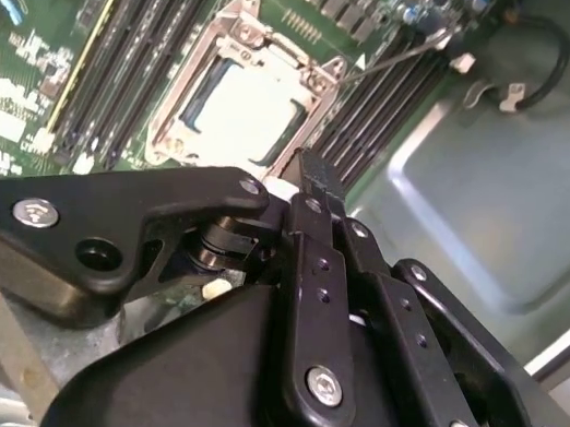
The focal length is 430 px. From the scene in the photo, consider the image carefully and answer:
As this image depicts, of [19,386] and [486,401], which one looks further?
[486,401]

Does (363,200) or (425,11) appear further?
(363,200)

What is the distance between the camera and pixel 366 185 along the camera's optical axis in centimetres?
26.7

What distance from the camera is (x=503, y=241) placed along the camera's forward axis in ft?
0.60

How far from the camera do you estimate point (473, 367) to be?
0.320 feet

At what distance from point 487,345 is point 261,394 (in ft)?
0.20

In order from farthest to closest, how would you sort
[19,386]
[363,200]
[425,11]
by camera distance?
1. [363,200]
2. [425,11]
3. [19,386]

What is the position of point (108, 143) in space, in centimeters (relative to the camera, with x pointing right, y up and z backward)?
(-9.0, 3.6, -22.0)

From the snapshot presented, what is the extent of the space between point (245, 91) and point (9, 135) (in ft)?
0.39

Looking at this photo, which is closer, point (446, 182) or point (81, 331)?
point (81, 331)

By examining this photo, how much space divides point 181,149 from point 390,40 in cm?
12.4

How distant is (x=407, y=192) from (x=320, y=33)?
0.321 feet

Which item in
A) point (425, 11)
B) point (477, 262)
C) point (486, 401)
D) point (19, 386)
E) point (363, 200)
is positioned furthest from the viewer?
point (363, 200)

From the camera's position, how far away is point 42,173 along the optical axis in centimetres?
22.7

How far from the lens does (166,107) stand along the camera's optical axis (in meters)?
0.22

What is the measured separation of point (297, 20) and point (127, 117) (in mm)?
97

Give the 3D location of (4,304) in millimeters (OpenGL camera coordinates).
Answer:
(-43, -14, -67)

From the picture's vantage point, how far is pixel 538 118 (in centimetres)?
19.1

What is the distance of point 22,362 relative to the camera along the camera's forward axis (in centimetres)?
6.6

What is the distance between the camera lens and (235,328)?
7.6 centimetres

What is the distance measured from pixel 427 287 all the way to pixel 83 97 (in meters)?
0.18

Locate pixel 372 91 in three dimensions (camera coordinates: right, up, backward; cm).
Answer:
(4.9, 6.7, -23.4)

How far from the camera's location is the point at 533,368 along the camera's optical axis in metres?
0.14
